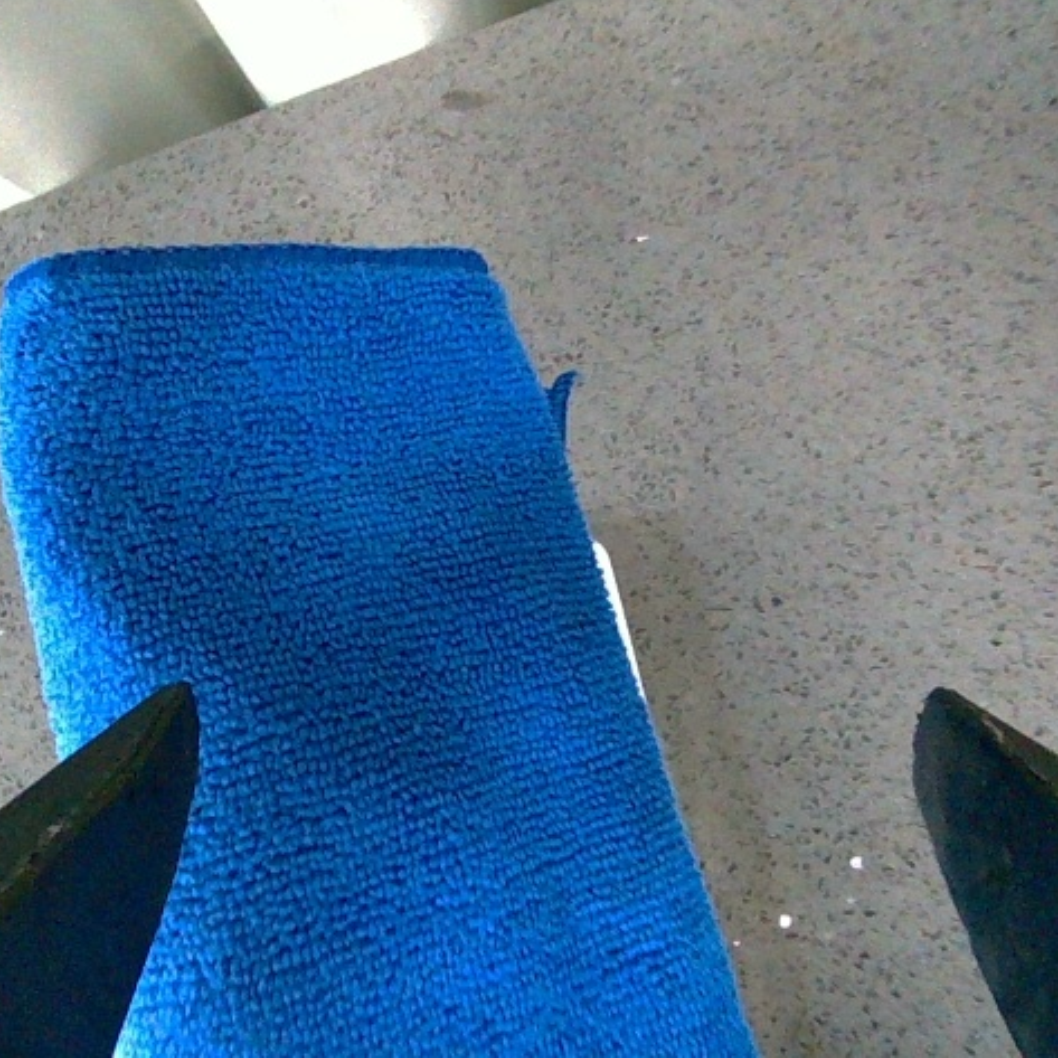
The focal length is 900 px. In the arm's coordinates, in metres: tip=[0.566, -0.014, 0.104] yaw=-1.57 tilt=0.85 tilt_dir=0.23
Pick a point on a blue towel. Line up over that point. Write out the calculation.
Blue towel: pixel (291, 499)
Where the gripper would land: (595, 751)
Offset right in the image ≈ -0.046 m
Offset up in the image ≈ 0.039 m
Image right, in the arm's axes = (cos(yaw), sin(yaw)) = (cos(-1.57), sin(-1.57)) = (0.001, -1.000)
Image up, in the arm's axes = (-sin(yaw), cos(yaw)) = (1.000, 0.001)
Move = offset right * image right + offset up * image up = -0.046 * (0.001, -1.000) + 0.039 * (1.000, 0.001) = (0.039, 0.046) m
New position = tip + move = (0.566, -0.014) + (0.039, 0.046) = (0.605, 0.032) m
Length of the move = sqrt(0.039^2 + 0.046^2) = 0.060 m
Already lined up (within 0.02 m)? 0.060 >= 0.02, so no
